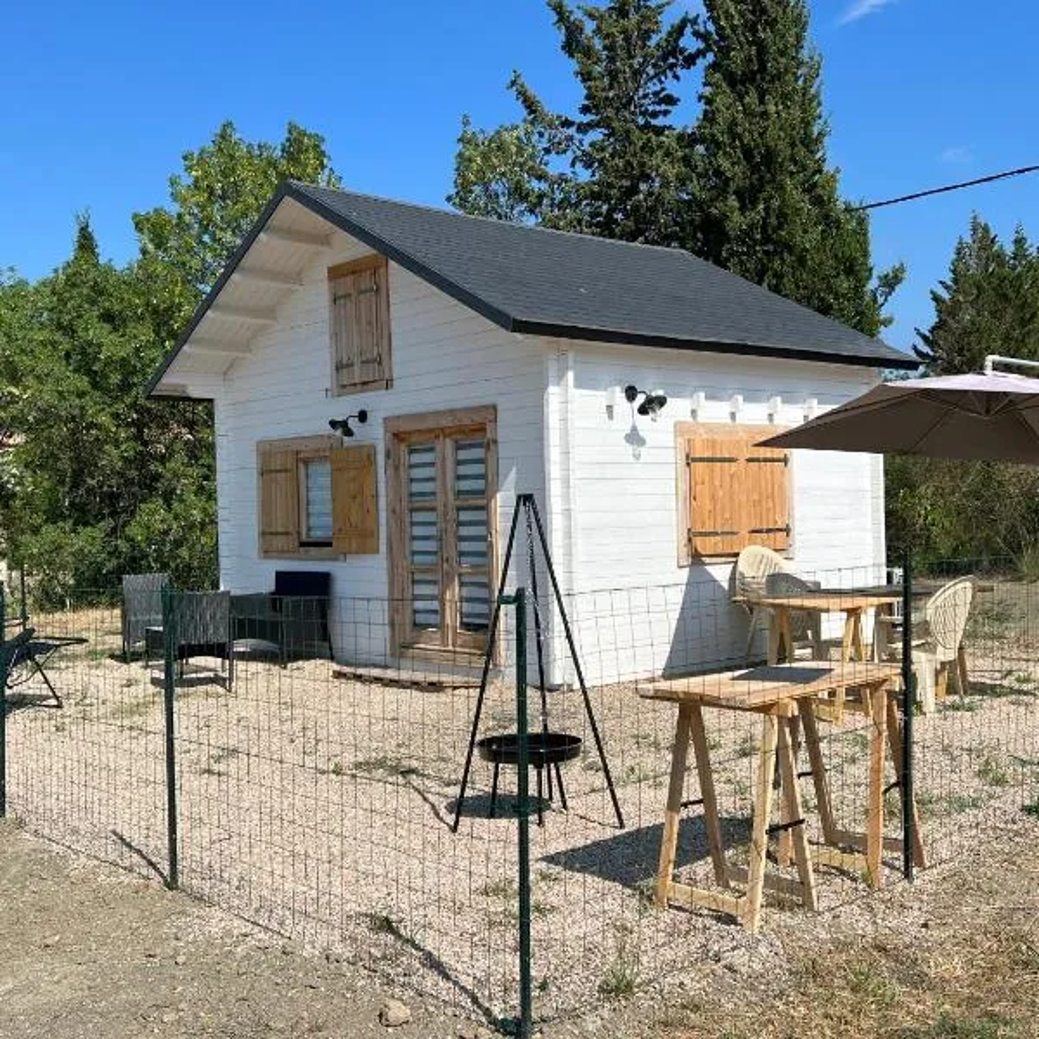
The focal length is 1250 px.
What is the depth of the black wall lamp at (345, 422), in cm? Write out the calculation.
Endpoints: (329, 428), (368, 415)
Actual span ~ 39.9 cm
Apparent span = sqrt((368 - 329)**2 + (428 - 415)**2) = 41 px
Depth = focal length * actual span / apparent span = 1250 * 39.9 / 41 = 1216.5 cm
